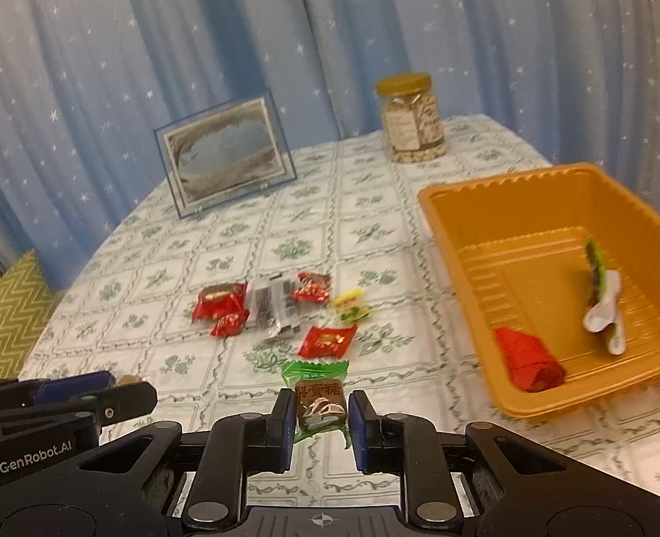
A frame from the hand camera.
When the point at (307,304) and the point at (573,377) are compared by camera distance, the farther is the point at (307,304).
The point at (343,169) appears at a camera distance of 26.7 inches.
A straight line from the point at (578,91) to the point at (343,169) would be 25.4 inches long.
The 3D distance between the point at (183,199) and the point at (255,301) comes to 14.0 inches.
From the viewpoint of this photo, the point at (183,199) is 25.8 inches away.
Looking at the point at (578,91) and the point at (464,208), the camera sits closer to the point at (464,208).
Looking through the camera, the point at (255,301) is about 15.5 inches away.
